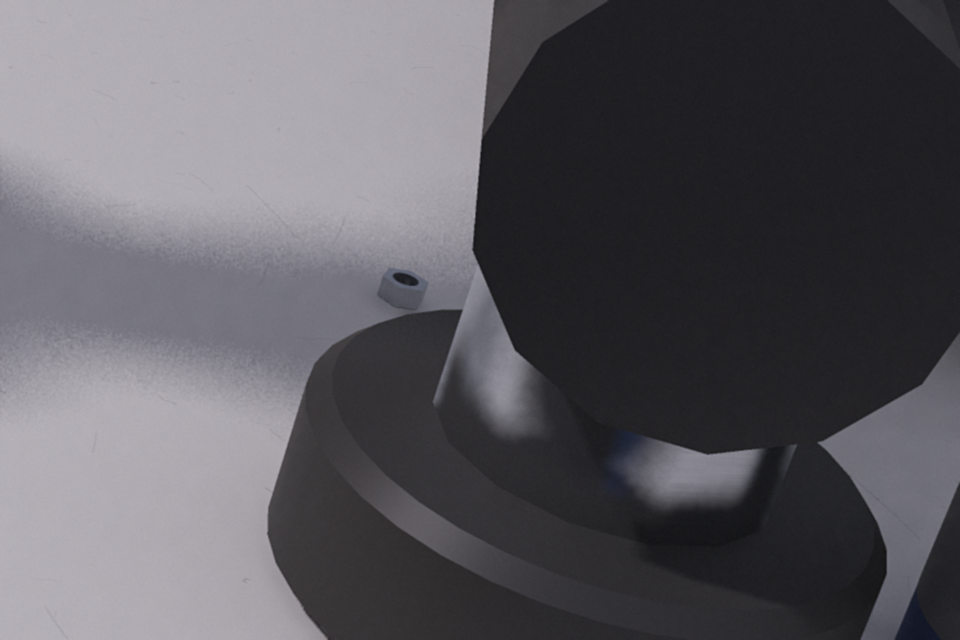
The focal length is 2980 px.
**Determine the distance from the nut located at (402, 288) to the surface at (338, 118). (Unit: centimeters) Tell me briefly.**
The distance from the nut located at (402, 288) to the surface at (338, 118) is 10.5cm.

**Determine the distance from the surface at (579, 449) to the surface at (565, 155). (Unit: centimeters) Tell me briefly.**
The distance from the surface at (579, 449) to the surface at (565, 155) is 6.3cm.

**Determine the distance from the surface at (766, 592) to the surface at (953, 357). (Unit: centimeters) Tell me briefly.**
The distance from the surface at (766, 592) to the surface at (953, 357) is 22.9cm.

